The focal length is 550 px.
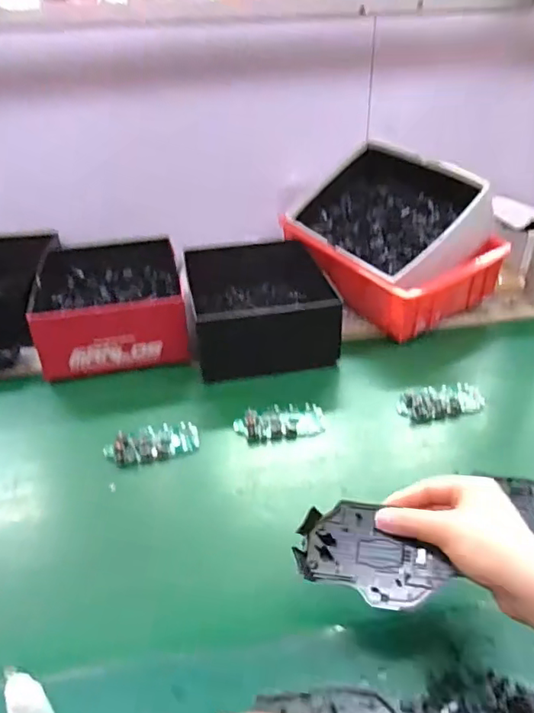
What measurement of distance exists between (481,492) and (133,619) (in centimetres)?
30.1

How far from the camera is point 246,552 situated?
51.0 cm

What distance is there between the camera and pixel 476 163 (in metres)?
0.912

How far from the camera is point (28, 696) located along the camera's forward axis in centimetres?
34.4

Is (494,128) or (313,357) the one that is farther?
(494,128)

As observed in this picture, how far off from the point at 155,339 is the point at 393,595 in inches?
17.14

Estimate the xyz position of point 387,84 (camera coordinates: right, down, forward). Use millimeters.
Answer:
(192, -432, 875)

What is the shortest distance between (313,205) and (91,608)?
2.167ft

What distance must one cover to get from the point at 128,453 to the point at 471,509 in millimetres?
350

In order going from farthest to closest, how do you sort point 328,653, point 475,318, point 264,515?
point 475,318, point 264,515, point 328,653

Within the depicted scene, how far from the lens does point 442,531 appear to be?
15.02 inches

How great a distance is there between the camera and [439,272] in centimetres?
73.6

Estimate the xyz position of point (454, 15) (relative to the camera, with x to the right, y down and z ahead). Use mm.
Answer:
(273, -497, 804)

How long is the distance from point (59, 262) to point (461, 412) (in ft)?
1.996

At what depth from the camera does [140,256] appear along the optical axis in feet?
2.936

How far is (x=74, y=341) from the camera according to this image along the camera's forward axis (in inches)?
26.66

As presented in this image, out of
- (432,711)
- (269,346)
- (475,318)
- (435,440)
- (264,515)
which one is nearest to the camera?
(432,711)

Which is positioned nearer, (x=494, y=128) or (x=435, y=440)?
(x=435, y=440)

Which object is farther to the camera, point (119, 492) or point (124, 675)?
point (119, 492)

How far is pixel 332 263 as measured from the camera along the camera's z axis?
31.44 inches

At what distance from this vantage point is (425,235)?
0.745 m

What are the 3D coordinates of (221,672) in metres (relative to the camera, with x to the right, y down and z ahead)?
(-0.035, 0.246, 0.428)

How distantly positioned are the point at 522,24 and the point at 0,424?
0.884 m
